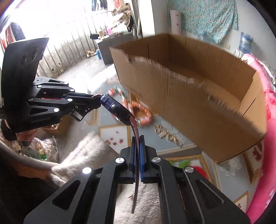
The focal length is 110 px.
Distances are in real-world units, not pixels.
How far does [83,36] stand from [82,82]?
4.786 ft

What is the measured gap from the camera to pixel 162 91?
0.164 metres

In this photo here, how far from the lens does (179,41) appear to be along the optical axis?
0.889 feet

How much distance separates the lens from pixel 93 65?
1587 millimetres

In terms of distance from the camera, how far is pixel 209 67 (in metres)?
0.258

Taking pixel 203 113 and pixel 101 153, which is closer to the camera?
pixel 203 113

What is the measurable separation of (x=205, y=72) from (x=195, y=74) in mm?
37

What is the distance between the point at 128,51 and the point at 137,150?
0.264m

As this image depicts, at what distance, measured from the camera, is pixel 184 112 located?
152mm

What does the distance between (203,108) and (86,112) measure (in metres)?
0.175

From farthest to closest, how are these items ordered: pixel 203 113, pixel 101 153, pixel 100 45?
pixel 100 45 → pixel 101 153 → pixel 203 113

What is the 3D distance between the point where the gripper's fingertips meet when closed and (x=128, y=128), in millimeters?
84

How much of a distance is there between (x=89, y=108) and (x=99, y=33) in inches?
71.32

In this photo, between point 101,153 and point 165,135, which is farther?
point 101,153

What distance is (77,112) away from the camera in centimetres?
15.2

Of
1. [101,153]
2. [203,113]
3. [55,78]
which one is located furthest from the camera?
[55,78]

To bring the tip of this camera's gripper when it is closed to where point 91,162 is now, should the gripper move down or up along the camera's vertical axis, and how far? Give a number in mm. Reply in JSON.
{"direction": "down", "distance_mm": 73}

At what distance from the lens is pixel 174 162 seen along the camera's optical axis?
0.157 meters

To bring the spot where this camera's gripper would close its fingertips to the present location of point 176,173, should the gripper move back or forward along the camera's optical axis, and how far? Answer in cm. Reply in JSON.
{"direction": "back", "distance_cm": 6.4}

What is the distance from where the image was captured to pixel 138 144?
10.7cm

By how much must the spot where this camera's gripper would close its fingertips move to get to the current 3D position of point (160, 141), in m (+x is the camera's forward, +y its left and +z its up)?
(0.056, -0.042, -0.014)

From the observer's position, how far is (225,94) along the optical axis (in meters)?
0.226

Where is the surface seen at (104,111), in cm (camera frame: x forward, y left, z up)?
(24.7, 7.9, 0.5)

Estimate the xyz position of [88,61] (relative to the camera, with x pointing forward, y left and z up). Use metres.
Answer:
(1.801, 0.982, 1.075)

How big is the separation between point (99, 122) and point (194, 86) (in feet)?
0.667

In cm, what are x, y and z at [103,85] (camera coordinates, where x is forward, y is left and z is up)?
(31.5, 10.4, 9.0)

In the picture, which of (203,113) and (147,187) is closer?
(203,113)
